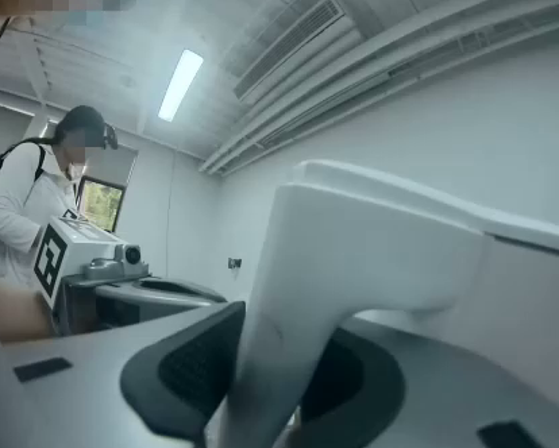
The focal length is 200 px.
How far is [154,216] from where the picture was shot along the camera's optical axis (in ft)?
8.931

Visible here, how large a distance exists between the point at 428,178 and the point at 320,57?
3.691ft

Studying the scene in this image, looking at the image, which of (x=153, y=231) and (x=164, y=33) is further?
(x=153, y=231)

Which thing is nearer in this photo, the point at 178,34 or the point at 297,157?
the point at 178,34

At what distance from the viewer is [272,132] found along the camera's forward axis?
2201 mm

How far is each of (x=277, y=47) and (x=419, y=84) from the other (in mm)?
1106

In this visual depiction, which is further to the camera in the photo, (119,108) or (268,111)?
(119,108)

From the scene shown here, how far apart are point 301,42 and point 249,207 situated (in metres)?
1.922

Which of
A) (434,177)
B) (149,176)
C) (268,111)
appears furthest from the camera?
(149,176)

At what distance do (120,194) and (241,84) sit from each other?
228.0 centimetres

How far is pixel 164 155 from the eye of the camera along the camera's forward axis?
9.448ft

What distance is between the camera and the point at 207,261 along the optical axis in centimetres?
317.4

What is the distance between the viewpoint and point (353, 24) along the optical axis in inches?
36.48

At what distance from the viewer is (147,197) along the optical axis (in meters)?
2.683

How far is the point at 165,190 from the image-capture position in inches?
112.58

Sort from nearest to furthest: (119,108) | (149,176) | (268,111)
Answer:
1. (268,111)
2. (119,108)
3. (149,176)

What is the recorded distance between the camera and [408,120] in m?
1.188

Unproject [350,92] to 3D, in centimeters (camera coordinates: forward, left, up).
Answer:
(146.5, -60.4, 110.3)

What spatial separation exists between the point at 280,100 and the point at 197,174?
2.167m

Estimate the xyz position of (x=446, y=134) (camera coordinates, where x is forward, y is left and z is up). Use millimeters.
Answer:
(976, -1033, 534)

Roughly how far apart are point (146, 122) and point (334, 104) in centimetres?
249.8

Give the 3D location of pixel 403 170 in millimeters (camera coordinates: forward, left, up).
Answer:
(1196, -818, 341)

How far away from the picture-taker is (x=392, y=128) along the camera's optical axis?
1.288 meters
